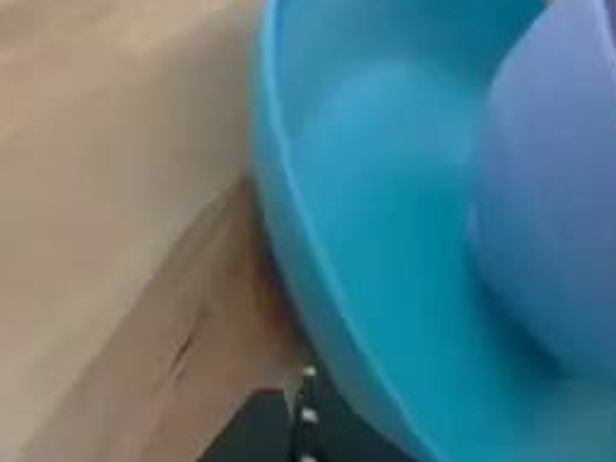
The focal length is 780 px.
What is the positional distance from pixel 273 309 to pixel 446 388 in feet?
0.198

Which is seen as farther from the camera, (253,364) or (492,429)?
(492,429)

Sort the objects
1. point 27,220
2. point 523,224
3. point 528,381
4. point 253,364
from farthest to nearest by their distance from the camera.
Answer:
point 528,381
point 523,224
point 253,364
point 27,220

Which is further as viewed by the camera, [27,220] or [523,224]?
[523,224]

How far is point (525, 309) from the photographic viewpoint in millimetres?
233

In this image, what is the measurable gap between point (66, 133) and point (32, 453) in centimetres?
8.0

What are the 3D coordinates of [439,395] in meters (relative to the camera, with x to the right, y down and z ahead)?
(0.038, 0.048, 0.228)

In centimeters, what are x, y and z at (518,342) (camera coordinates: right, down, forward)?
(7.0, 3.8, 26.8)

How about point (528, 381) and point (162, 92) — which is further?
point (528, 381)

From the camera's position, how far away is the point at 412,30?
1.015 ft

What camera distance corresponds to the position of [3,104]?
0.181m

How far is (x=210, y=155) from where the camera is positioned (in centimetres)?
22.1

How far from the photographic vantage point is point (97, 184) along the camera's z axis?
18.9 centimetres

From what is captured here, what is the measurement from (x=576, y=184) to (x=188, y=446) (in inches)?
4.49

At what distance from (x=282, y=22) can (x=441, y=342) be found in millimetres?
106

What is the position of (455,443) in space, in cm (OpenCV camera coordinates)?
(4.2, 6.1, 22.3)

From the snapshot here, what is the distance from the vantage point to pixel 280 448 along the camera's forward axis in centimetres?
8.3

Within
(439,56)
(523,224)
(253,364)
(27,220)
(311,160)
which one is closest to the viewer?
(27,220)

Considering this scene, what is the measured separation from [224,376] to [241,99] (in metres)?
0.092

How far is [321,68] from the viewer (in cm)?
25.8

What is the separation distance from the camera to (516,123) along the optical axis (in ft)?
0.721

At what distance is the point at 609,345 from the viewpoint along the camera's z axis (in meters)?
0.212

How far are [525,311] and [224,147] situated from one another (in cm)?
10.0
